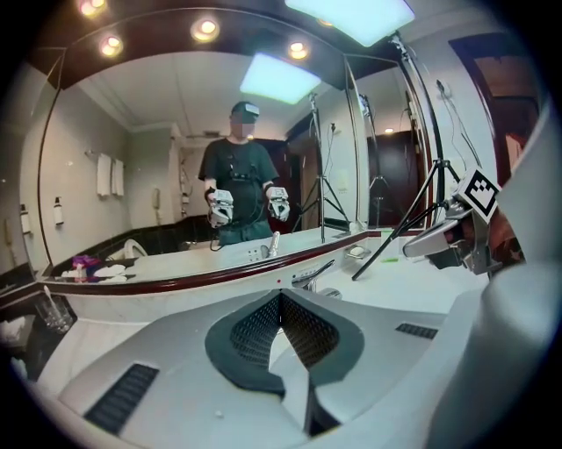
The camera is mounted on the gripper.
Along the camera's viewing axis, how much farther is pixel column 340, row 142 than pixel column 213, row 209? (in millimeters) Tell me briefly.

Close to 364 mm.

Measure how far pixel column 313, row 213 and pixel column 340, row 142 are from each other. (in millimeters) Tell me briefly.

Best guess: 754 mm.

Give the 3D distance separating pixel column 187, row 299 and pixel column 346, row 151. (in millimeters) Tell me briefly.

Straight line: 1242 mm.

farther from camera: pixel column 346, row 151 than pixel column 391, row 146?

Yes

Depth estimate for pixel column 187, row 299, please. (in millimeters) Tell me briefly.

Estimated at 270 mm.

